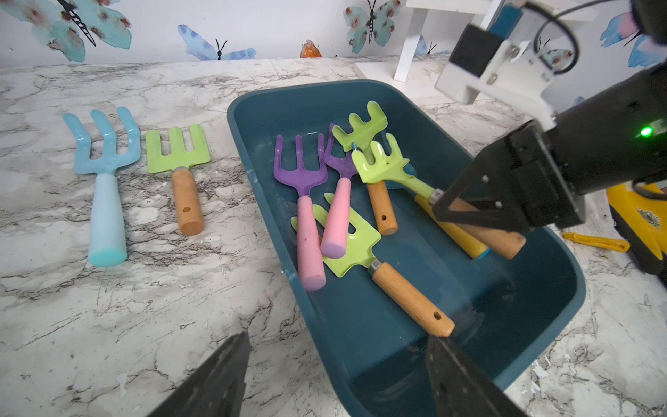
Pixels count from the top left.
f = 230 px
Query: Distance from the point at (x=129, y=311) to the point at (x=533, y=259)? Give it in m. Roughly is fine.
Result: Just about 0.38 meters.
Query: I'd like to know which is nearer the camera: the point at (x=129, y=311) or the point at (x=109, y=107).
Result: the point at (x=129, y=311)
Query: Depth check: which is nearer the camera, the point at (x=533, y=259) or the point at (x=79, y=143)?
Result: The point at (x=533, y=259).
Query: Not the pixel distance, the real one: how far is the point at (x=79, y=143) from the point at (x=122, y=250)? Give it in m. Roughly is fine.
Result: The distance is about 0.18 meters.
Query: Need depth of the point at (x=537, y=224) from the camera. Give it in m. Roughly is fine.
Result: It's 0.15 meters away.
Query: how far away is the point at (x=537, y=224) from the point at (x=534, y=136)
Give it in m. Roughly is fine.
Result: Approximately 0.05 meters.
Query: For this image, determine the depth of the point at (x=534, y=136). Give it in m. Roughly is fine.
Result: The camera is 0.14 meters from the point at (x=534, y=136).
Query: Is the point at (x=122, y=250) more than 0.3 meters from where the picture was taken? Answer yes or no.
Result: no
